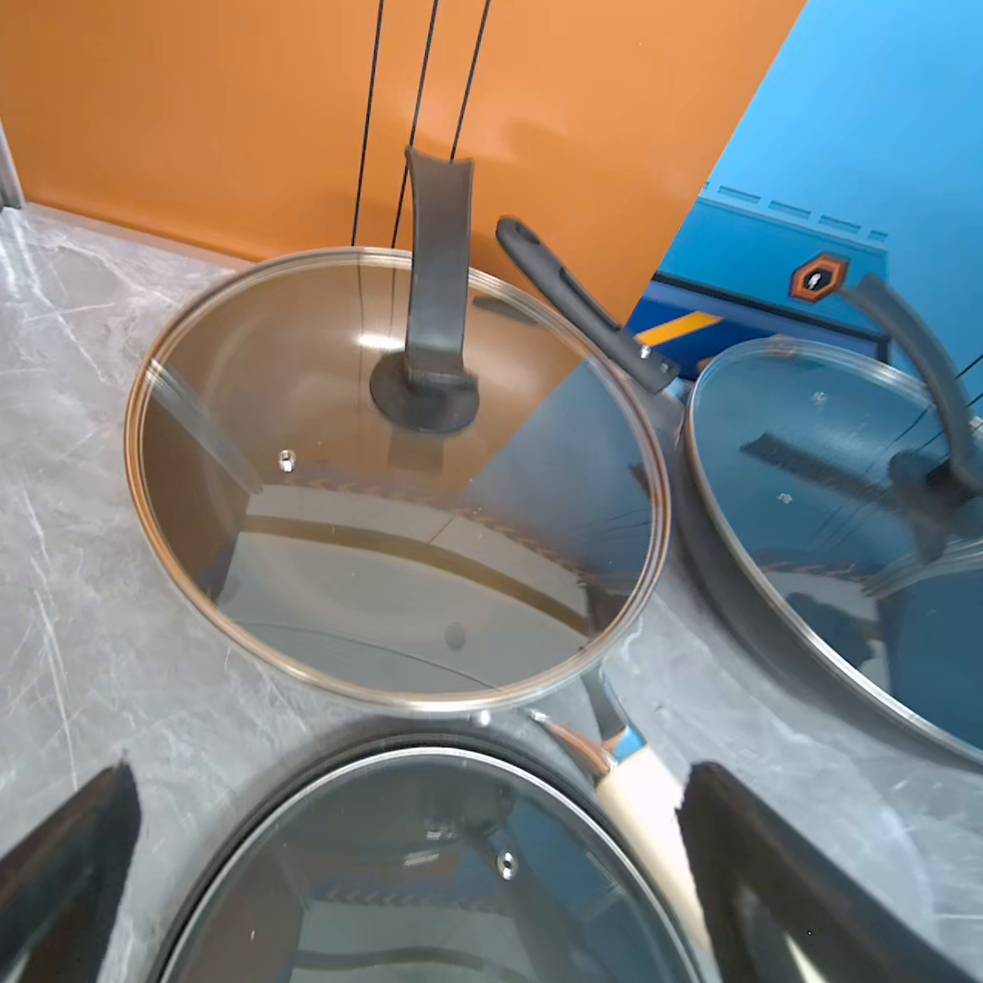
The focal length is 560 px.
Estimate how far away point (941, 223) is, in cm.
45.4
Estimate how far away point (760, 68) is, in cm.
39.8
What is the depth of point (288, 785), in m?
0.283
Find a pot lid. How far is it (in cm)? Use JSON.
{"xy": [452, 431], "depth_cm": 30.0}
